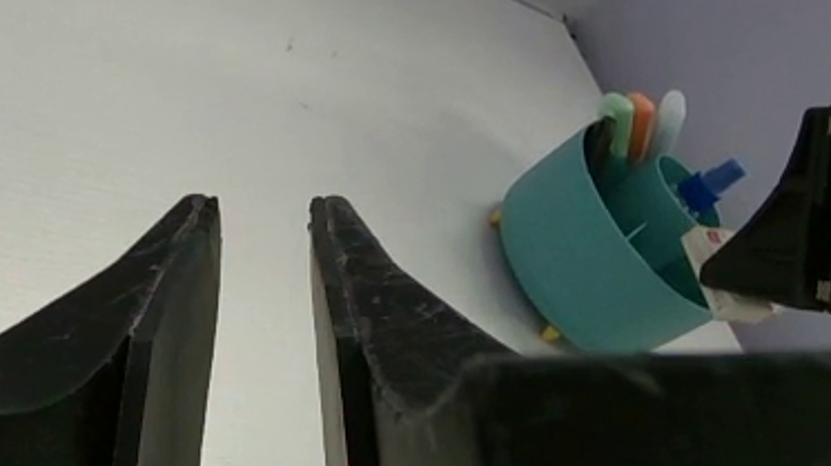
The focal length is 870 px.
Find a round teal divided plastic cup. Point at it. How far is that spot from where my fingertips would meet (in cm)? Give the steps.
Where the fingertips would meet: pixel (261, 210), depth ≈ 14.9 cm
Round teal divided plastic cup: pixel (573, 259), depth ≈ 54.2 cm
Ahead = object depth − fingertip depth = 54.2 − 14.9 = 39.3 cm
Right of the fingertips ≈ 17.9 cm
Down from the fingertips ≈ 7.4 cm
Distance = √(ahead² + right² + down²) = √(39.3² + 17.9² + 7.4²) = 43.8 cm
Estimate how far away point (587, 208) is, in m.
0.536
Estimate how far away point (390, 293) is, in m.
0.098
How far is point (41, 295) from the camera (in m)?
0.363
